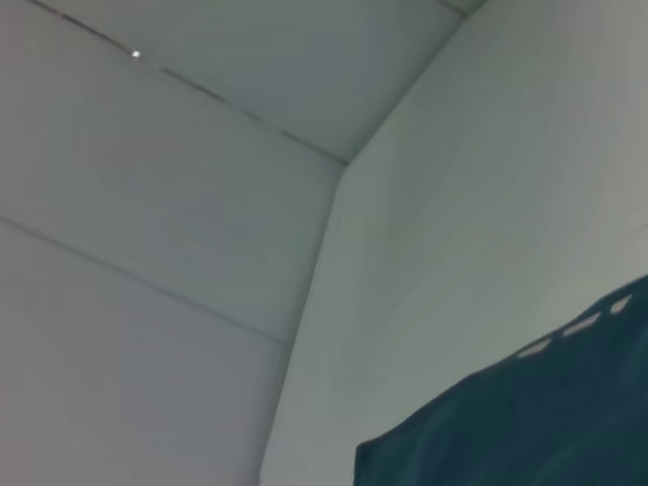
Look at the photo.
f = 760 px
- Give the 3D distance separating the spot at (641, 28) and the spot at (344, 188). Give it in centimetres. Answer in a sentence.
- The actual distance between the spot at (641, 28) and the spot at (344, 188) is close to 72.0 cm.
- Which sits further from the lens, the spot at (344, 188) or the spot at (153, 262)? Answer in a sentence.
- Of the spot at (153, 262) and the spot at (344, 188), the more remote from the camera is the spot at (344, 188).
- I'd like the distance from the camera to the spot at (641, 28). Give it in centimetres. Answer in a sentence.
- The camera sees the spot at (641, 28) at a depth of 59.9 cm.
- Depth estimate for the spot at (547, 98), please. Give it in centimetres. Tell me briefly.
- The spot at (547, 98) sits 69.8 cm from the camera.
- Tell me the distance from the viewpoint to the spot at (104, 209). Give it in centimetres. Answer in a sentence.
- As far as I can tell, the spot at (104, 209) is 111.0 cm from the camera.
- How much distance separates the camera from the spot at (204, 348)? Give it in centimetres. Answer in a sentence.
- In camera coordinates, the spot at (204, 348) has a depth of 107.1 cm.
